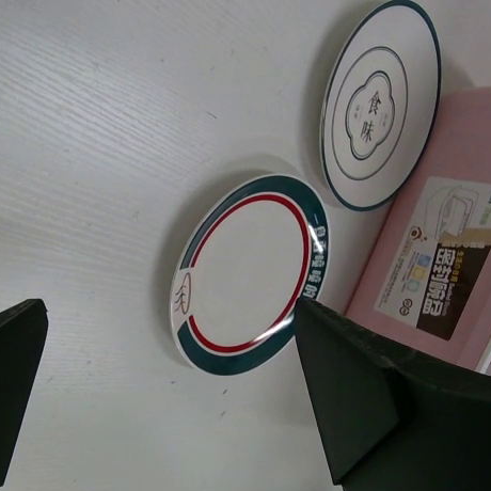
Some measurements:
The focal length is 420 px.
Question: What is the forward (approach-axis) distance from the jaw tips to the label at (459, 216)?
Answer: 200 mm

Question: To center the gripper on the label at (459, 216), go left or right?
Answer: Right

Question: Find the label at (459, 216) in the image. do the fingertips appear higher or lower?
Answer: Lower

